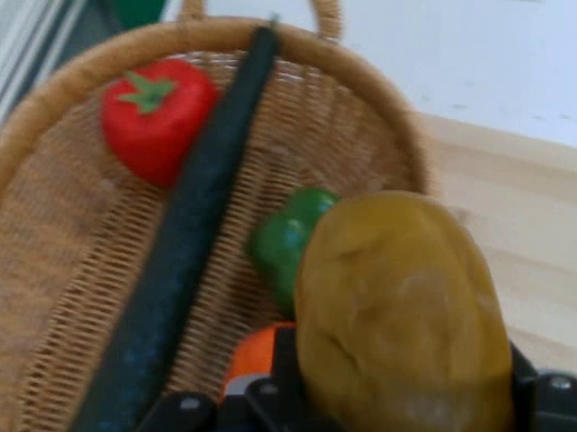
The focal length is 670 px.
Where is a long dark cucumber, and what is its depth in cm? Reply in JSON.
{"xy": [177, 278], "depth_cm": 37.0}
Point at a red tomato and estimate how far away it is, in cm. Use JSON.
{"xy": [156, 119], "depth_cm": 39.5}
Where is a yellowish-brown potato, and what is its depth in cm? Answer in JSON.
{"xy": [401, 327], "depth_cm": 13.7}
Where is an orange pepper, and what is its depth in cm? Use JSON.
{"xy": [256, 353], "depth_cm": 32.1}
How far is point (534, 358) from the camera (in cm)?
38.3
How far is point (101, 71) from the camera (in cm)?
42.7
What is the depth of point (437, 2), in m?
0.53
